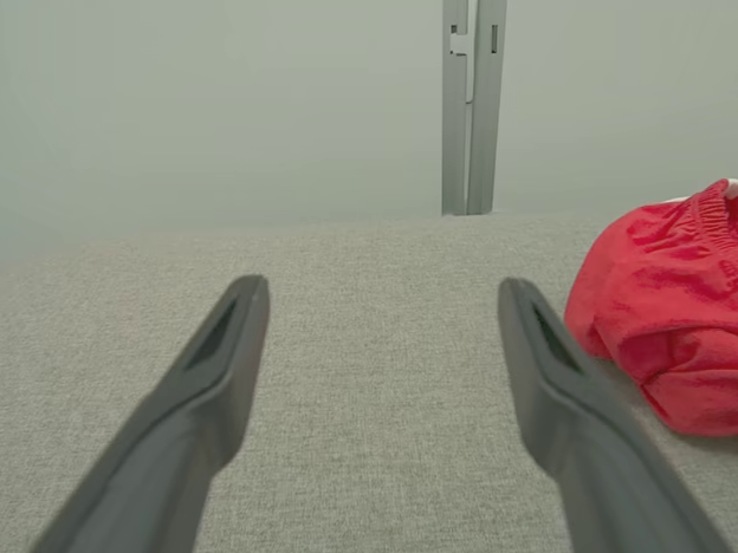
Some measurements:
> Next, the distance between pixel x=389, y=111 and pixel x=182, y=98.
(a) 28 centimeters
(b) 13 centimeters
a
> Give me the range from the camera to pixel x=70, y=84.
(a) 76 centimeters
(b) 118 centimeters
a
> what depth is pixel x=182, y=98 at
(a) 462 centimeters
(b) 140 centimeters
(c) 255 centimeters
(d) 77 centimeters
d
